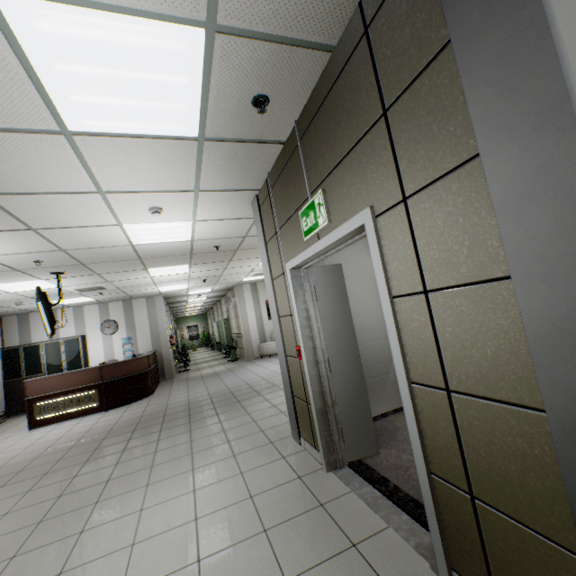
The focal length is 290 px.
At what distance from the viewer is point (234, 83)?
2.03 m

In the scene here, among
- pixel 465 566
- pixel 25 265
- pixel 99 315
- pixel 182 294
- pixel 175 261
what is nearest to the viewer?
pixel 465 566

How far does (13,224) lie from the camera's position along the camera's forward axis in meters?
3.49

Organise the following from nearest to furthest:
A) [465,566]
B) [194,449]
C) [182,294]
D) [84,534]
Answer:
[465,566]
[84,534]
[194,449]
[182,294]

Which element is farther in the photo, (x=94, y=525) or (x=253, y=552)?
(x=94, y=525)

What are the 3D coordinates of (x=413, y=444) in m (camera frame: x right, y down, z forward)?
(0.72, 0.90, 1.65)

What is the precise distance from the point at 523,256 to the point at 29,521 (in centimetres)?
477

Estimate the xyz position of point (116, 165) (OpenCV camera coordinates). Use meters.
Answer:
(-1.61, -1.16, 2.71)

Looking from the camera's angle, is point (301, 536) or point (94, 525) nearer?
point (301, 536)

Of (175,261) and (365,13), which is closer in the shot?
(365,13)

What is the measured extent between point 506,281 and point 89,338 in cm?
1251

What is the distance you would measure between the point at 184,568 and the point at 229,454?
5.46 feet

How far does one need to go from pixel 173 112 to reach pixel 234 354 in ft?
38.7

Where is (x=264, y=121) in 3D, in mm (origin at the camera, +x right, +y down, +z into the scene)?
(-206, -1435, 2488)

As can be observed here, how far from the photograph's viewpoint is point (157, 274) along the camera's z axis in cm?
759

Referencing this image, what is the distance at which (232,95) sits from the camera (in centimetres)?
214

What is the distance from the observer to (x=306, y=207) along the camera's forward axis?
2535 millimetres

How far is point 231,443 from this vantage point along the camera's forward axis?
404cm

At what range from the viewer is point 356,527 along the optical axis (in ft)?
6.93

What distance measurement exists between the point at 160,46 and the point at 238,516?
3484 millimetres

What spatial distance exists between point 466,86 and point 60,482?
5.62 m

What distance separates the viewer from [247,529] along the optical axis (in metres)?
2.30

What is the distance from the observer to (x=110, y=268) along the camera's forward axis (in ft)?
20.4
